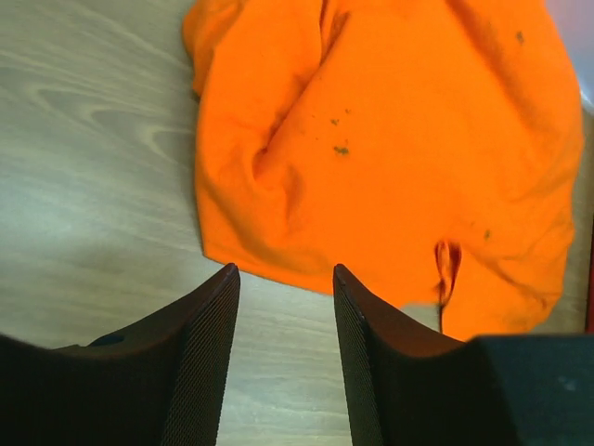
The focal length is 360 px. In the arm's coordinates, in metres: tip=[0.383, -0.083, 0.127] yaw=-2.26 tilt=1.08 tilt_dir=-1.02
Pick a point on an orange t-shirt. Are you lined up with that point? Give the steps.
Orange t-shirt: at (396, 139)
Where the gripper would land if lowered vertically: (203, 271)
Offset right in the picture ≈ 0.158 m
Offset up in the picture ≈ 0.111 m
Picture right, in the arm's axes = (cos(yaw), sin(yaw)) = (cos(-2.26), sin(-2.26)) = (-0.636, -0.772)
Picture up, in the arm's axes = (-sin(yaw), cos(yaw)) = (0.772, -0.636)
Move = offset right · picture right + offset up · picture up = 0.158 · (-0.636, -0.772) + 0.111 · (0.772, -0.636) = (-0.015, -0.193) m
New position = tip + move = (0.383, -0.083) + (-0.015, -0.193) = (0.368, -0.276) m
Distance to move = √((-0.015)² + (-0.193)²) = 0.194 m
Lined up (within 0.02 m)? 0.194 ≥ 0.02, so no
